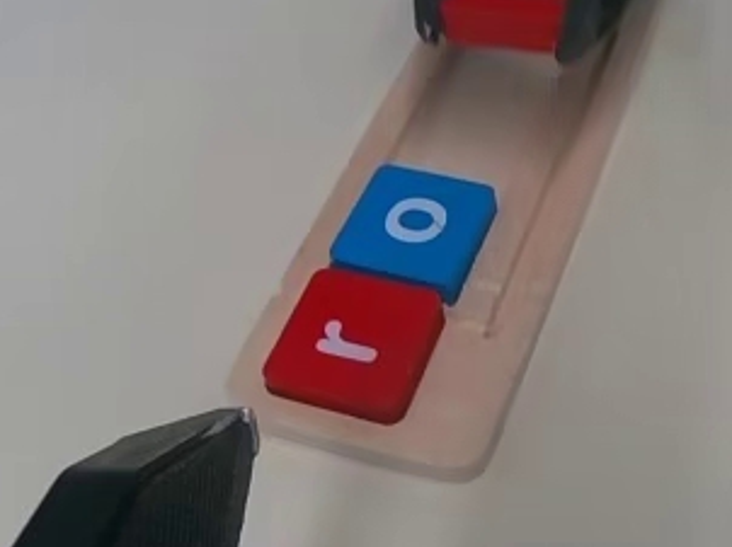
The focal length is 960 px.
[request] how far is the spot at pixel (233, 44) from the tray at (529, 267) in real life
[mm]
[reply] The distance of the tray at (529, 267) from the spot at pixel (233, 44) is about 119 mm.
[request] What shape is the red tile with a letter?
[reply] Flat square with rounded corners
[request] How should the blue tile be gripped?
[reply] Gently, by its opposite edges
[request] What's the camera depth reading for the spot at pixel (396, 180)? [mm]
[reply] By my estimate, the spot at pixel (396, 180) is 222 mm from the camera.
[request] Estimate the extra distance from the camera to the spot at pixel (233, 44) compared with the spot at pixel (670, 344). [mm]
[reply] Along the optical axis, the spot at pixel (233, 44) lies beyond the spot at pixel (670, 344) by 87 mm.
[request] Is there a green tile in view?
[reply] No, there is no green tile in view.
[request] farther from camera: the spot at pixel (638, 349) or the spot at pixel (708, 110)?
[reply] When the spot at pixel (638, 349) and the spot at pixel (708, 110) are compared by camera distance, the farther is the spot at pixel (708, 110).
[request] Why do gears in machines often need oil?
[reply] Oil reduces friction and wear between the moving teeth.
